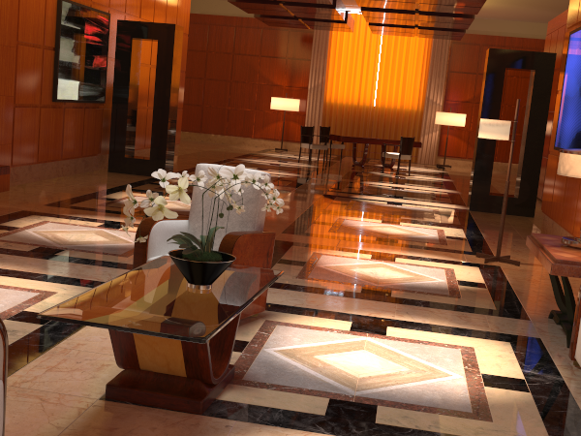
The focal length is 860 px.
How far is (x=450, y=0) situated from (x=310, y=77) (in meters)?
11.0

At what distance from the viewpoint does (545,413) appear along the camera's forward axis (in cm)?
437

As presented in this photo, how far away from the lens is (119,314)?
357 centimetres

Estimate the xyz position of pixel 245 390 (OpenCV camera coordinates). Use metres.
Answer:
(-0.22, 0.86, 4.24)

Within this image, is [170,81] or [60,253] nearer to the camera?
[60,253]

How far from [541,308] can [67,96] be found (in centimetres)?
813

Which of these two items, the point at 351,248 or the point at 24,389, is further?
the point at 351,248

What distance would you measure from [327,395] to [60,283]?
8.57 feet

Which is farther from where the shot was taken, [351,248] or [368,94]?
[368,94]

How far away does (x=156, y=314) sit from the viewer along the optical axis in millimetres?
3631

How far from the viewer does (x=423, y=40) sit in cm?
2447

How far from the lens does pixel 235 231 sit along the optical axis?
18.6 ft

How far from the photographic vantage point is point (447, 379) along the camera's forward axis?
477 cm

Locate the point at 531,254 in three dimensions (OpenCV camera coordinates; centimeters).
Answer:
(266, 40, 961)

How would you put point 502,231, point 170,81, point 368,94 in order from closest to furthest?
point 502,231 → point 170,81 → point 368,94

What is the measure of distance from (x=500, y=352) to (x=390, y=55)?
20.0m

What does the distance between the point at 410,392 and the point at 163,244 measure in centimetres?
199

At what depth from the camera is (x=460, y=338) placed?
567 centimetres

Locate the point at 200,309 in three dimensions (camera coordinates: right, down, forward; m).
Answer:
(-0.40, 0.41, 3.79)

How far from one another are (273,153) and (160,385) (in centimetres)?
1942

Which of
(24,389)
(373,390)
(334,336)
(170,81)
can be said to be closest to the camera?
(24,389)

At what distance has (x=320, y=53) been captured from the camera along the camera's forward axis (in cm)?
2481

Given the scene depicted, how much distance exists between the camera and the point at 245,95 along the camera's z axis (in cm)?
2543
